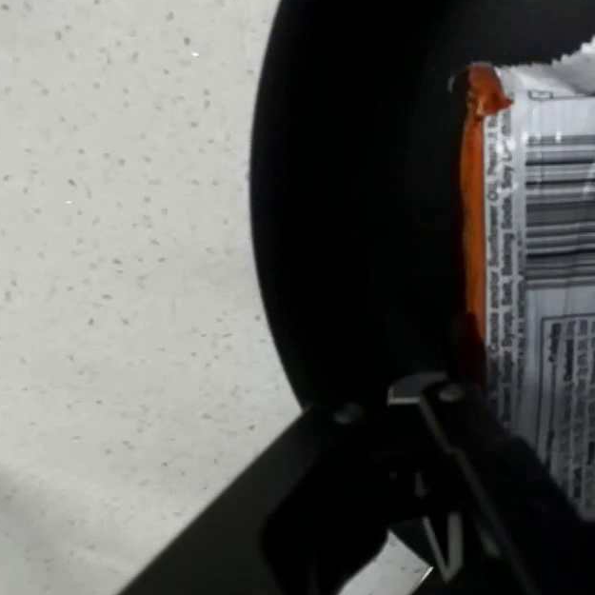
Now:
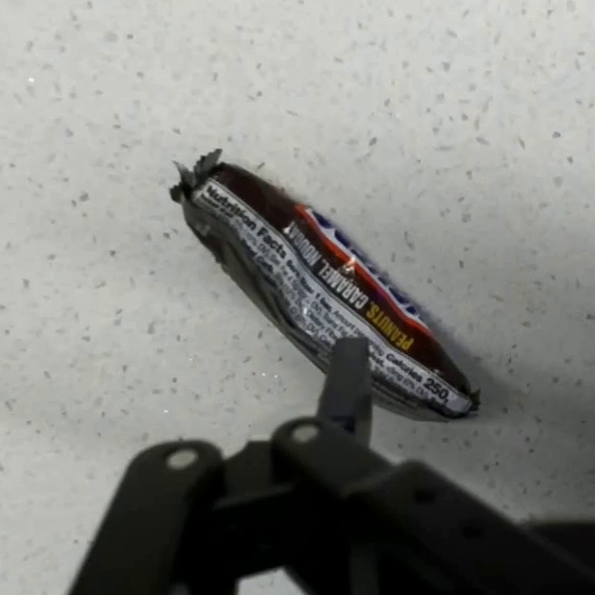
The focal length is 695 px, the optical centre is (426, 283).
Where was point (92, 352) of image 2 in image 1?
out of view
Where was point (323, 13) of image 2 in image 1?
out of view
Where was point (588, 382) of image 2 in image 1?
out of view
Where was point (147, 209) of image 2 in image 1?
out of view
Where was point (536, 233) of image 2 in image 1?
out of view
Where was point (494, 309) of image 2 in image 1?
out of view
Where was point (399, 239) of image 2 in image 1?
out of view
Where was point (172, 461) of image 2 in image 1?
on the gripper
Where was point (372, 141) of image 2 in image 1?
out of view
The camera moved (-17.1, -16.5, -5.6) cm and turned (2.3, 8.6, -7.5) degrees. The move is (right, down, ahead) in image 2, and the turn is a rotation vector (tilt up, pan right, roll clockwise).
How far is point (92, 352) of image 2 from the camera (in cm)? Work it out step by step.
Match in image 1: out of view, so can't triangulate
Depth ≈ 26.4 cm
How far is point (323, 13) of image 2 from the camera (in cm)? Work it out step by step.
Match in image 1: out of view, so can't triangulate
Depth ≈ 22.6 cm
